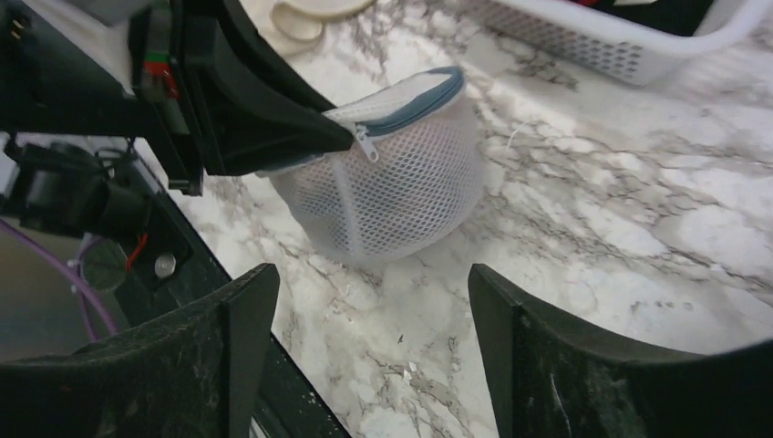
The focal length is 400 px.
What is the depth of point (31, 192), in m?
0.352
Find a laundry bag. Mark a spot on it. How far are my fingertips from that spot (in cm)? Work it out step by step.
Where the fingertips would meet: at (371, 270), depth ≈ 14.9 cm
Laundry bag: at (392, 178), depth ≈ 26.0 cm
Ahead = object depth − fingertip depth = 26.0 − 14.9 = 11.1 cm
Right of the fingertips ≈ 0.9 cm
Down from the fingertips ≈ -4.7 cm
Straight-line distance = √(ahead² + right² + down²) = √(11.1² + 0.9² + (-4.7)²) = 12.1 cm
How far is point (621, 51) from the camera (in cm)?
30.4
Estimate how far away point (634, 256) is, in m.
0.320
